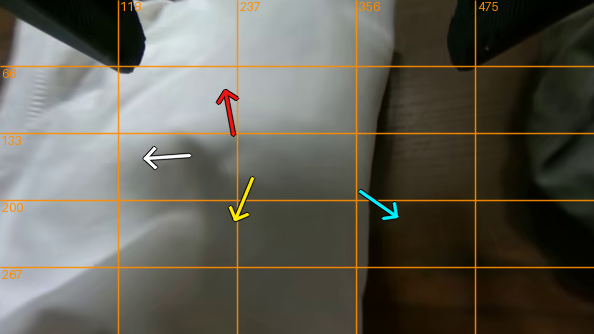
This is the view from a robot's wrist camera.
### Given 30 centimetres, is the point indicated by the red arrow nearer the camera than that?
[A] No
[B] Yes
B

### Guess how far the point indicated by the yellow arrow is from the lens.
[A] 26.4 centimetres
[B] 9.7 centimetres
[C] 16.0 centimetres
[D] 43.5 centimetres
C

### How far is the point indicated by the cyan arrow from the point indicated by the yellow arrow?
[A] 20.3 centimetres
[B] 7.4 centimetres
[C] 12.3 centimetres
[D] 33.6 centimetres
B

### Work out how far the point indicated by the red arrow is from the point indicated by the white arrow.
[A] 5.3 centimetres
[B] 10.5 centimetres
A

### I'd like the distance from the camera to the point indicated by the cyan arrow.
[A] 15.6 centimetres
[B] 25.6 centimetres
A

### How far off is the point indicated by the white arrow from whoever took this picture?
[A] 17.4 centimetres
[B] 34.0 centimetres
A

